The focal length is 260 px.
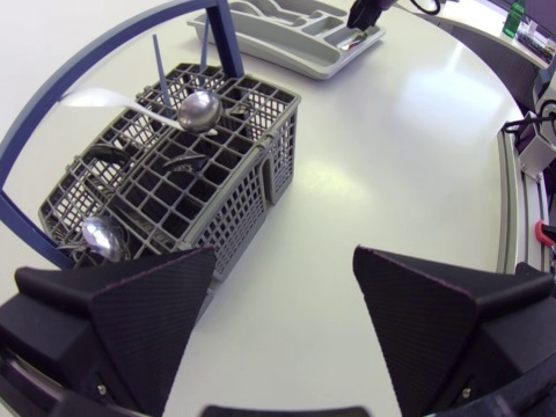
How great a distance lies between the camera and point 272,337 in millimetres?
229

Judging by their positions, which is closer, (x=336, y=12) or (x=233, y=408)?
(x=233, y=408)

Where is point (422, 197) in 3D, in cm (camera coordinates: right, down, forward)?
(17.9, -1.1, 29.2)

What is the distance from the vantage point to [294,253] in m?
0.268

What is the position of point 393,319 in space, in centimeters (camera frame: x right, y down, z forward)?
(3.6, 3.6, 7.3)

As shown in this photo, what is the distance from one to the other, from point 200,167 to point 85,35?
1.996 ft

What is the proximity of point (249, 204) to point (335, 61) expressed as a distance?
1.100 ft

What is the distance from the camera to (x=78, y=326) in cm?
3.8

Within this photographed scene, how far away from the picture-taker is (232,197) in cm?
18.8

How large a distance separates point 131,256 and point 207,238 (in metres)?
0.057

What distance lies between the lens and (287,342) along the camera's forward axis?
0.227 meters

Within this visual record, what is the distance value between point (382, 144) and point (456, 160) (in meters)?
0.123

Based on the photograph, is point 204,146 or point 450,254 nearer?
point 204,146

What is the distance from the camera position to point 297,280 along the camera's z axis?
0.255 meters

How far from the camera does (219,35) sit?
0.177 m

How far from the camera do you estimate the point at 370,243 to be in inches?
10.60

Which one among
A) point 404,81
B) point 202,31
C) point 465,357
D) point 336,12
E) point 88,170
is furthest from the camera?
point 336,12

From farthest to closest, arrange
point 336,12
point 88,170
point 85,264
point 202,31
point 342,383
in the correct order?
point 336,12 → point 202,31 → point 342,383 → point 88,170 → point 85,264

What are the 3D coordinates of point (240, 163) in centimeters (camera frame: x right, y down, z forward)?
(-2.5, -2.9, 17.2)

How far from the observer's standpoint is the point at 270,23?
423 millimetres

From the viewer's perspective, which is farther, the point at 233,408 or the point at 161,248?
the point at 233,408

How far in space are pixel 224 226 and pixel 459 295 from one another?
0.174 metres

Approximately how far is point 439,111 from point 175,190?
426mm
